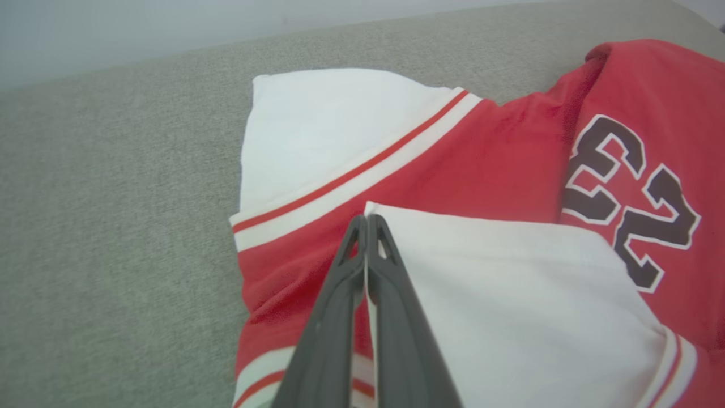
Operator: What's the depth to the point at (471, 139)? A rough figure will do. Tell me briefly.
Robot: Close to 17 cm.
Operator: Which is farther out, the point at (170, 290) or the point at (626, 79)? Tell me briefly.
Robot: I think the point at (626, 79).
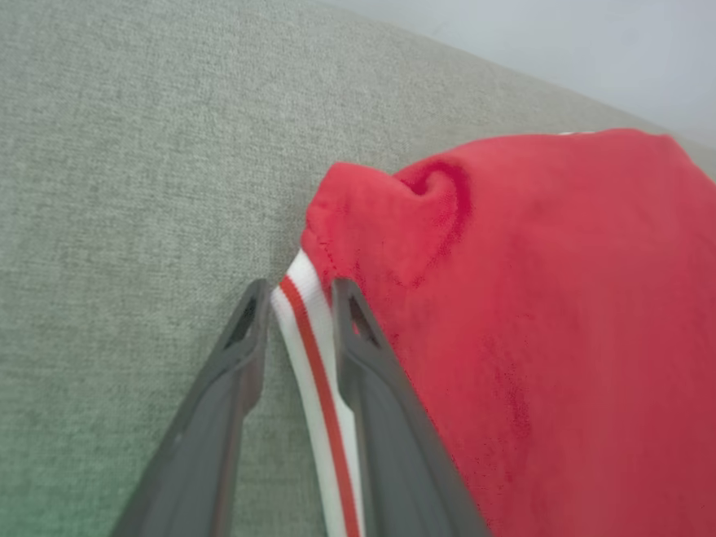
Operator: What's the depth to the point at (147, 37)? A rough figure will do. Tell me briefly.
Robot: Close to 14 cm.
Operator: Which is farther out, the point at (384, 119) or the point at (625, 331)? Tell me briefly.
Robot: I think the point at (384, 119).
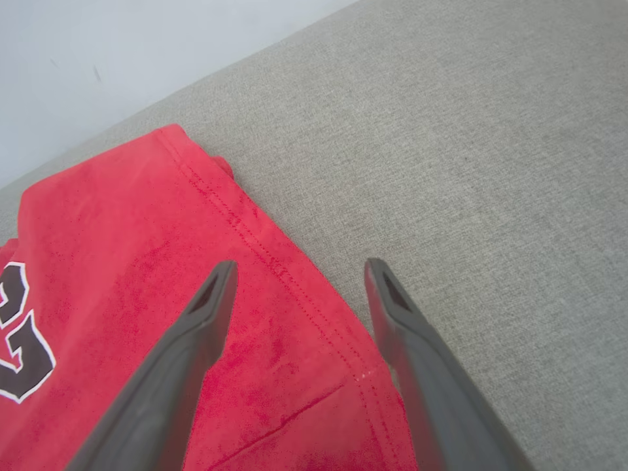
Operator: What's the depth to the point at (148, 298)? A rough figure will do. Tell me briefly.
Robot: Close to 17 cm.
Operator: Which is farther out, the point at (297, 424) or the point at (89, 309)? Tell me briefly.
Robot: I think the point at (89, 309).
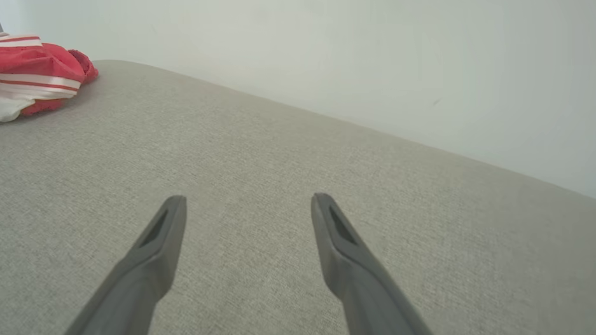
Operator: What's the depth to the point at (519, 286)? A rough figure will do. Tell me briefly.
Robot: Close to 21 cm.
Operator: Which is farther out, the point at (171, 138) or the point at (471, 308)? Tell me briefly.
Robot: I think the point at (171, 138).
